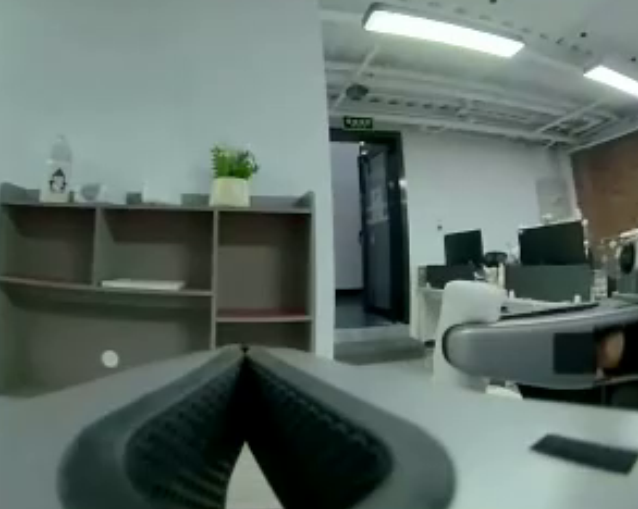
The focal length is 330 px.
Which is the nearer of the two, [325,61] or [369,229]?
[325,61]

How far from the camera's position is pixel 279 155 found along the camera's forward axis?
0.936m

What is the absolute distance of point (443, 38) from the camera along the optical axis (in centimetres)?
174.8

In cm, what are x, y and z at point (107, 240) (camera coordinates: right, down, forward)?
(-54.1, -2.1, 73.9)

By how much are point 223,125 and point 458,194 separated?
3.689 metres

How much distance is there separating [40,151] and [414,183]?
372.2 centimetres

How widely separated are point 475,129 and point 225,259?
155.47 inches

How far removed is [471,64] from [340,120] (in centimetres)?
138.0

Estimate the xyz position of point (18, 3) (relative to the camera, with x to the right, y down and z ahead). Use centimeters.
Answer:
(-106.6, -90.8, 65.0)

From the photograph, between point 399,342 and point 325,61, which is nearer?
point 325,61

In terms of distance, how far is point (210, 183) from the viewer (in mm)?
874

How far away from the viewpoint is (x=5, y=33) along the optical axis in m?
0.645

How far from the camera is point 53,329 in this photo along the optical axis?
2.429 feet

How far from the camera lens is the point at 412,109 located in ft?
11.779

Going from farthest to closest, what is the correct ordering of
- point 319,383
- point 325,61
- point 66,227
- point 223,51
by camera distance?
point 325,61 > point 223,51 > point 66,227 > point 319,383

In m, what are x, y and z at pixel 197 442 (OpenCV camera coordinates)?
(-0.031, 0.054, 0.085)

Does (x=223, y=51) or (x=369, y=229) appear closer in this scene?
(x=223, y=51)

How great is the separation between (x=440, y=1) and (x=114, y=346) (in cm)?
272.1

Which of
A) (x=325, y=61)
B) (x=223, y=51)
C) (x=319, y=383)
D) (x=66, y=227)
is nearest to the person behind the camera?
(x=319, y=383)

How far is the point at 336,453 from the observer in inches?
3.10

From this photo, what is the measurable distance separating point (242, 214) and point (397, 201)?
129.18 inches

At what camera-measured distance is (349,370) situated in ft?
0.341

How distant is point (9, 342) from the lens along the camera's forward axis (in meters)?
0.660
